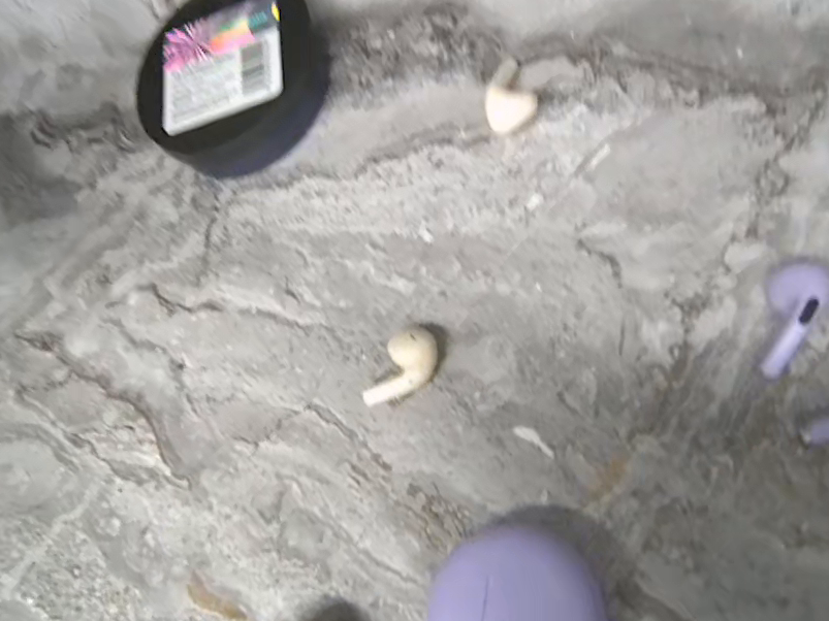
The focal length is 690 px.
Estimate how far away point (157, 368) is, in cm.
27.5
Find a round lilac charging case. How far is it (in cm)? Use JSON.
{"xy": [514, 597], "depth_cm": 19.2}
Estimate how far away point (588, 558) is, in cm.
20.5
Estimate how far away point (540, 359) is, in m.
0.227
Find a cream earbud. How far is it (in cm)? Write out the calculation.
Position in the image: (411, 348)
Endpoints: (390, 400), (426, 328)
Span in pixels = sqrt((426 - 390)^2 + (400 - 328)^2) = 80 px
Real span: about 2.6 cm
Depth = focal length * real span / span in pixels = 690 * 2.6 / 80 = 22.4 cm
